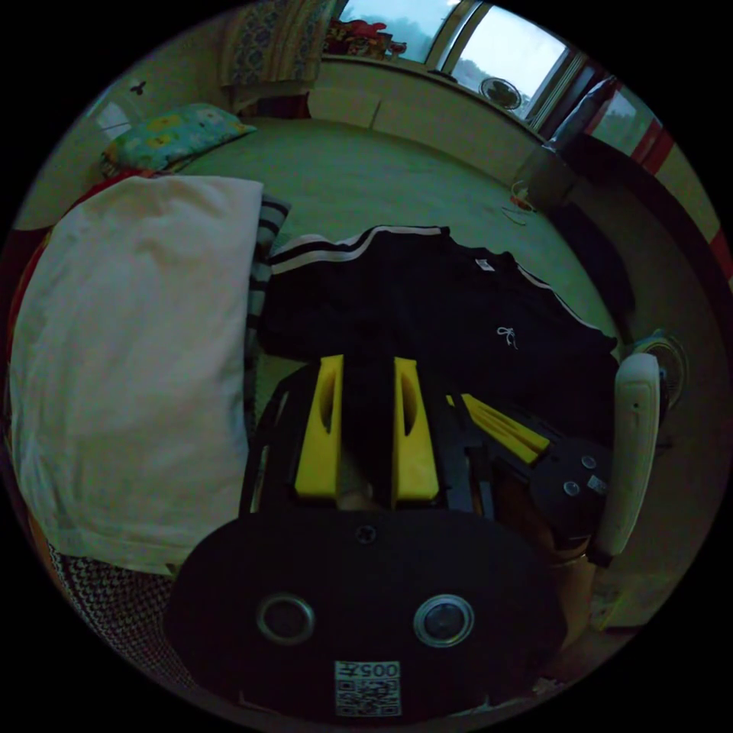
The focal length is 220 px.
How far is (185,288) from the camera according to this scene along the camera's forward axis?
0.136 metres

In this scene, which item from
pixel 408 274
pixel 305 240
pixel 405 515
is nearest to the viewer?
pixel 405 515

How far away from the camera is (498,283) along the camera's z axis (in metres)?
0.368

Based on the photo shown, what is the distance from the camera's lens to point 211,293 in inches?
5.86

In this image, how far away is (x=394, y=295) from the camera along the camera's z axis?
292 millimetres

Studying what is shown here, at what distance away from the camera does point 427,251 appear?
1.093 feet

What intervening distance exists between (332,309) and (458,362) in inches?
7.45

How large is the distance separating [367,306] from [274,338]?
0.127 metres

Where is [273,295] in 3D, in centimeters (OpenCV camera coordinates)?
(-12.2, -9.8, 24.2)

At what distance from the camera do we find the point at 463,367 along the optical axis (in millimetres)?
294

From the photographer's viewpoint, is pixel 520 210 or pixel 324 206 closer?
pixel 324 206

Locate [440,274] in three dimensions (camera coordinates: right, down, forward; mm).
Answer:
(118, -169, 332)

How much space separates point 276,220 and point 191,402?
235 mm

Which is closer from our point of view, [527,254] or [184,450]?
[184,450]

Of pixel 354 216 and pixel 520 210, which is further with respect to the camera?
pixel 520 210

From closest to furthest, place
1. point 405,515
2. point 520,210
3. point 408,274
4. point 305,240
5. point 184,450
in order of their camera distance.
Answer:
1. point 405,515
2. point 184,450
3. point 305,240
4. point 408,274
5. point 520,210

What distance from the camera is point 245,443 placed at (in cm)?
16.8

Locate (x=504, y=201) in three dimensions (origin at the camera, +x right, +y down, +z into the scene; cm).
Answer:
(66.3, -85.8, 73.5)

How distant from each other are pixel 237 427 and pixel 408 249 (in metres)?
0.347

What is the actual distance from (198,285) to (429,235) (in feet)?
1.184

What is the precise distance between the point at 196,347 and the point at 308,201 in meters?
0.395

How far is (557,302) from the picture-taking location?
40.8 cm

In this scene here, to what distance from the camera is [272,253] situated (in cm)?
23.8
